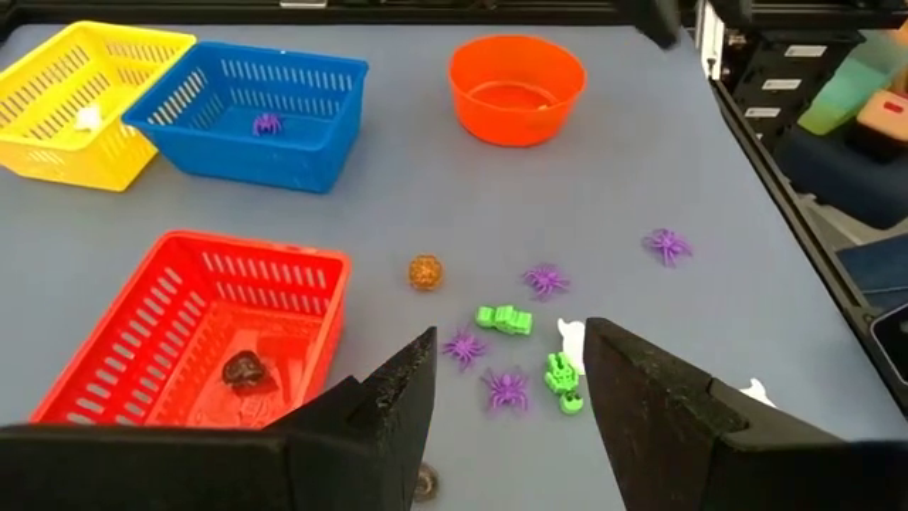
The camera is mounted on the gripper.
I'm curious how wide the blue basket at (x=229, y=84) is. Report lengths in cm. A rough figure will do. About 16 centimetres across.
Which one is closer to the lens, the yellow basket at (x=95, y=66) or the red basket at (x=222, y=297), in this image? The red basket is closer.
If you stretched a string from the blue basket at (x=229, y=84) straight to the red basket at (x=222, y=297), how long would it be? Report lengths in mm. approx 217 millimetres
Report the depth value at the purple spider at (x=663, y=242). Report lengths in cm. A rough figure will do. 34 centimetres.
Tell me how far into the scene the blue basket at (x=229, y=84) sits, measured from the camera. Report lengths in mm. 404 millimetres from the camera.
